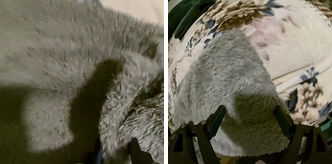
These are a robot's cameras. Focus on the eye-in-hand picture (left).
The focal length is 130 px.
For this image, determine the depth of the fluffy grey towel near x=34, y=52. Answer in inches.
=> 5 inches
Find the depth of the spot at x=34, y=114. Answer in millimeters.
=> 126 millimeters
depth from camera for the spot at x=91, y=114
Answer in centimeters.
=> 13 centimeters
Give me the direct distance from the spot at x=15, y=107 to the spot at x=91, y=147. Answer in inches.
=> 4 inches
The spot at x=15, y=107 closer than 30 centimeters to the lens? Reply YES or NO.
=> YES
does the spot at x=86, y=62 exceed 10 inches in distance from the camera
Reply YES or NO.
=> NO
